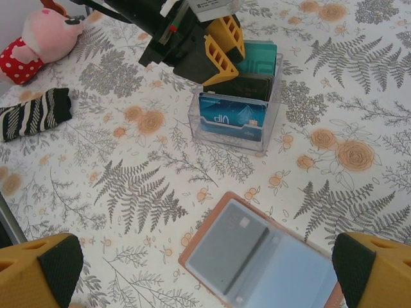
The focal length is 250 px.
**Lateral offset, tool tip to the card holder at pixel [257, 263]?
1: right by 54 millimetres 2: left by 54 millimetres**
1: right by 54 millimetres

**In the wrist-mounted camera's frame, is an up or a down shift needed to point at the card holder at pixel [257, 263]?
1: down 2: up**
1: down

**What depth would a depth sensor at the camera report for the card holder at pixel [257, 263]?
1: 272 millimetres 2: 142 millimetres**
1: 272 millimetres

